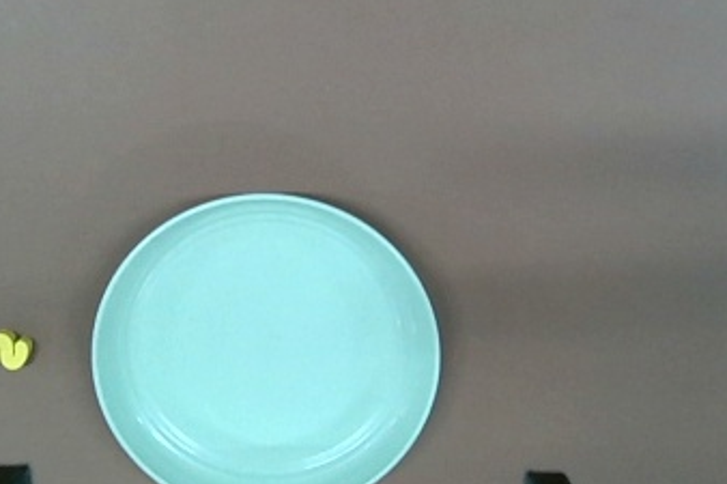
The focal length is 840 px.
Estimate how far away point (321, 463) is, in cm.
50.7
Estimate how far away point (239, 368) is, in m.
0.498
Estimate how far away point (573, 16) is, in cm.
46.4
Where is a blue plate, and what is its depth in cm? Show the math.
Location: (265, 345)
Opposite edges: (93, 356), (437, 356)
Apparent size = 437 - 93 = 344 px
True size ≈ 19.7 cm
Depth = focal length × true size / apparent size = 840 × 19.7 / 344 = 48.1 cm
